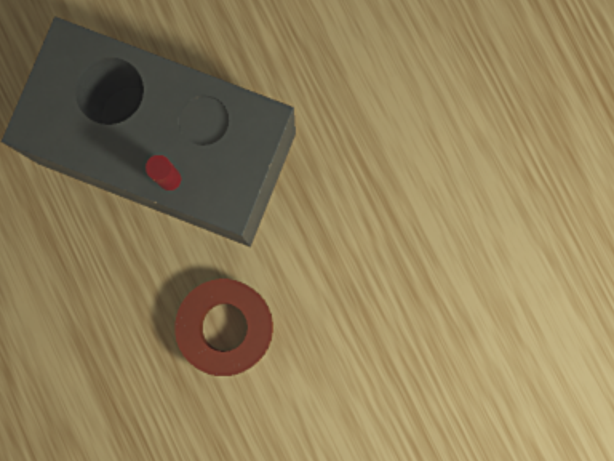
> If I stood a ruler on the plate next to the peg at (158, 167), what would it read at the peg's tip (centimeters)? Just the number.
4
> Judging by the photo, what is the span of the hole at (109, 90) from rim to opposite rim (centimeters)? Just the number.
4
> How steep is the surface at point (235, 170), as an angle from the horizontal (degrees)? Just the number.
0
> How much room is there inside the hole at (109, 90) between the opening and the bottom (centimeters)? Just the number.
7
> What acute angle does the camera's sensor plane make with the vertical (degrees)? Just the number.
83
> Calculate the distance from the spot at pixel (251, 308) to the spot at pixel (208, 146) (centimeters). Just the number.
11
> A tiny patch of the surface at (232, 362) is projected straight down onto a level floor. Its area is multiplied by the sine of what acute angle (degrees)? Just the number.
90
